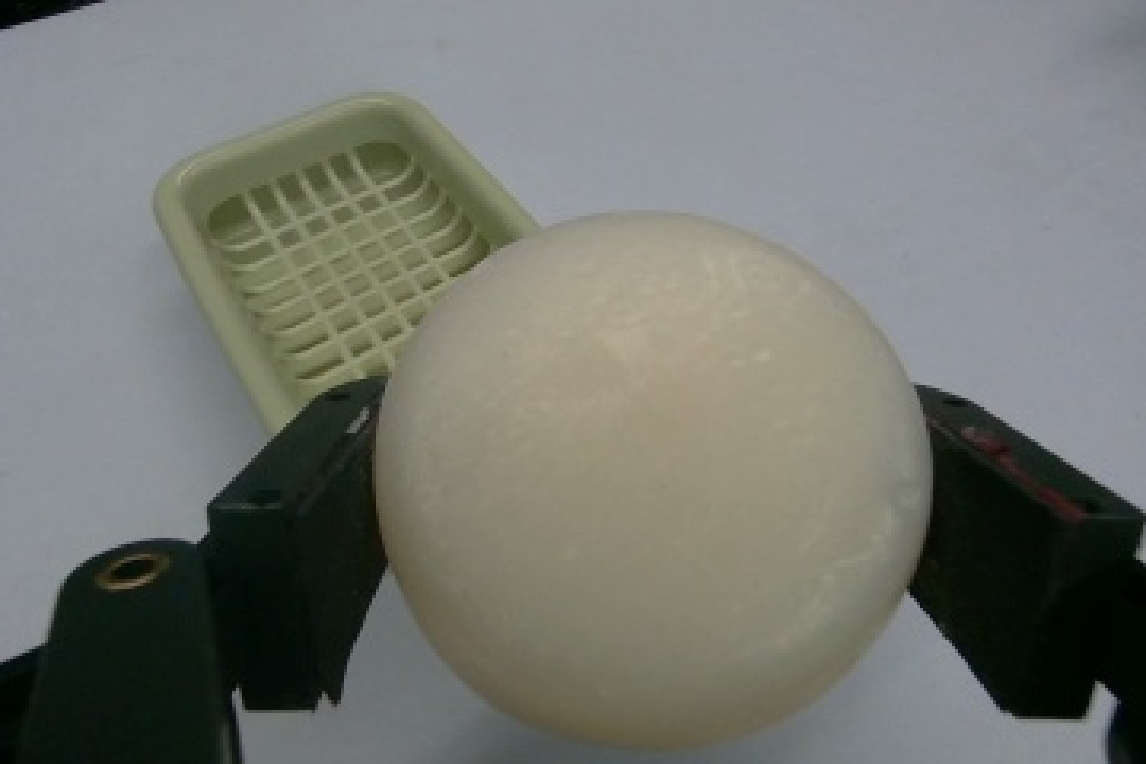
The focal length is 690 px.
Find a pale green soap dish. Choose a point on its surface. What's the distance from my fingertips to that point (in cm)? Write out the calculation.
Where the fingertips would meet: at (625, 428), depth ≈ 11.4 cm
Pale green soap dish: at (329, 214), depth ≈ 21.0 cm
Forward = object depth − fingertip depth = 21.0 − 11.4 = 9.6 cm
Right of the fingertips ≈ -8.2 cm
Down from the fingertips ≈ -5.9 cm
Total distance = √(forward² + right² + down²) = √(9.6² + (-8.2)² + (-5.9)²) = 13.9 cm
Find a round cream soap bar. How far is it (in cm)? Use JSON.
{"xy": [654, 469], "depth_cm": 7.1}
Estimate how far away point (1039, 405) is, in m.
0.193
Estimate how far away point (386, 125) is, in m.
0.219
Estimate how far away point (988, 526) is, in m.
0.073
